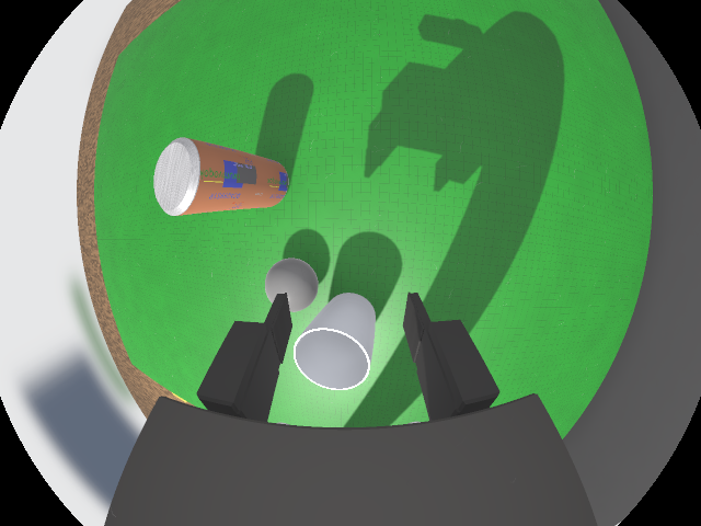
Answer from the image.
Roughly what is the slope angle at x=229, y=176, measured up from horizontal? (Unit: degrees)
90 deg
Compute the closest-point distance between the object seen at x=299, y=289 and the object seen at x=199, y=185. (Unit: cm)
5.8 cm
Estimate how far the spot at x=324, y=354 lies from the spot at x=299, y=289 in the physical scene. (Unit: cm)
7.3 cm
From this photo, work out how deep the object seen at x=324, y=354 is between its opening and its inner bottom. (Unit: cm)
8.2 cm
